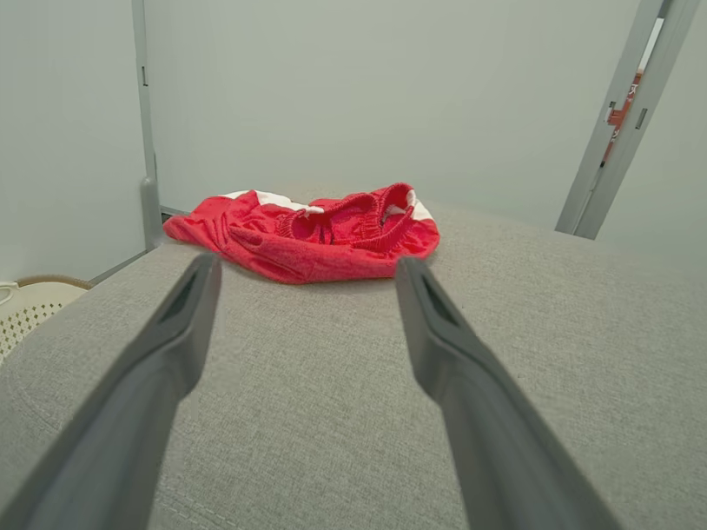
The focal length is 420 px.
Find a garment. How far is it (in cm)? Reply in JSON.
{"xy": [313, 254], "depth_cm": 34.9}
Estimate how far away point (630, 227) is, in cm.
77.5
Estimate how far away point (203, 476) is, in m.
0.240
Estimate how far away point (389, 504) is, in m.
0.226
